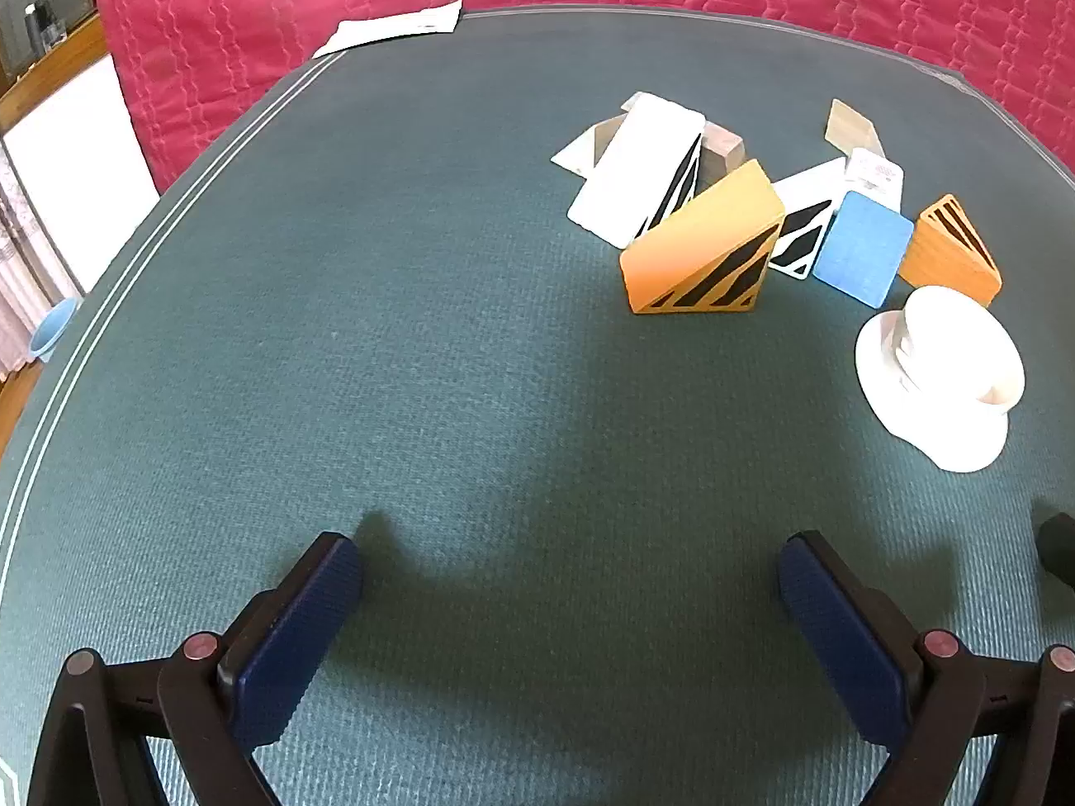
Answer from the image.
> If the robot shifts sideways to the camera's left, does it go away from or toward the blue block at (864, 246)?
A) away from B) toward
A
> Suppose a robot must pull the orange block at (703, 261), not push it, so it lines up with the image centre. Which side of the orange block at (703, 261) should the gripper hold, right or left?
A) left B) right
A
